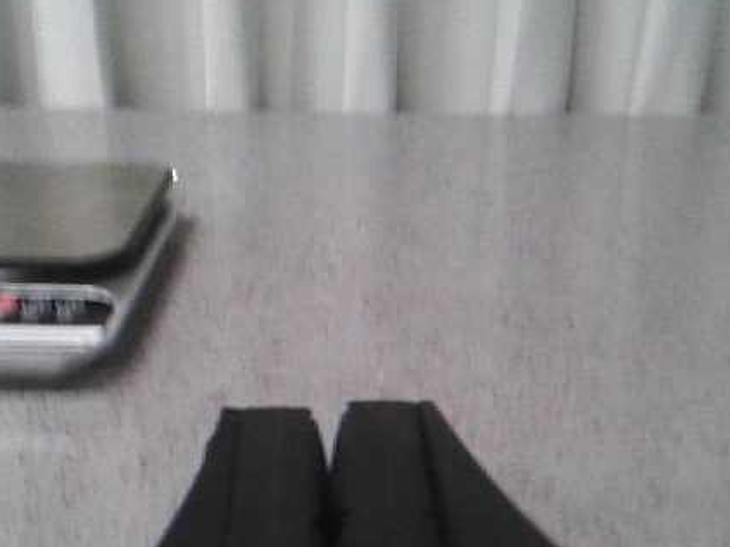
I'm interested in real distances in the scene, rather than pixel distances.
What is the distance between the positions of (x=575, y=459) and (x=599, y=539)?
0.040m

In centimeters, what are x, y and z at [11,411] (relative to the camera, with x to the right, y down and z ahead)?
(-13.7, 5.3, 32.4)

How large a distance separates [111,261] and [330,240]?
0.153m

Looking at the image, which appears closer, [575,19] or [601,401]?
[601,401]

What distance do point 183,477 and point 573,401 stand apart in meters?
0.157

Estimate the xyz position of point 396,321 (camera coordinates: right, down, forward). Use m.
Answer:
(0.015, 0.023, 0.404)

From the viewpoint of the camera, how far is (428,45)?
0.785 meters

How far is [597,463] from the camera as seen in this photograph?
1.021 ft

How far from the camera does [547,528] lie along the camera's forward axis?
27.9 centimetres

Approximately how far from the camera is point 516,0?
0.754 metres

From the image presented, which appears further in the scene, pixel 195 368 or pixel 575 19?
pixel 575 19

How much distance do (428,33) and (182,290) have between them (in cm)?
44.9

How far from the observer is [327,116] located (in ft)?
2.555

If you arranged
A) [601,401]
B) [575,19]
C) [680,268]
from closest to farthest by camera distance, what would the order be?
1. [601,401]
2. [680,268]
3. [575,19]

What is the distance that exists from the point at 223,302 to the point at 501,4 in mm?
471

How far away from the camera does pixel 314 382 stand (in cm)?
35.3

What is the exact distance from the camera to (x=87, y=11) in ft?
2.453

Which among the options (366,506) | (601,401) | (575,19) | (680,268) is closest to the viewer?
(366,506)

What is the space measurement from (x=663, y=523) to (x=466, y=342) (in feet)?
0.411

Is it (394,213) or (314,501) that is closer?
(314,501)

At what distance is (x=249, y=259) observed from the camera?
0.466m

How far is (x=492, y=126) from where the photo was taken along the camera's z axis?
74.9 cm

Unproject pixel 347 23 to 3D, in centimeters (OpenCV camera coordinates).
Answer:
(-1.6, -22.7, 76.4)
